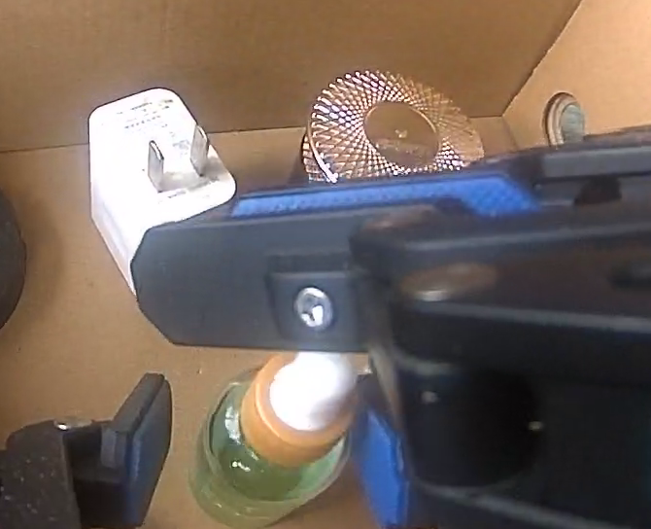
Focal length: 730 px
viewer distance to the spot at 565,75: 27.7 cm.
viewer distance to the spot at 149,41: 22.1 cm.
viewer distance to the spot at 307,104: 27.4 cm.
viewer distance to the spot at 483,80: 29.0 cm.
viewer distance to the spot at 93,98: 23.4 cm.
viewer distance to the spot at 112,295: 22.8 cm.
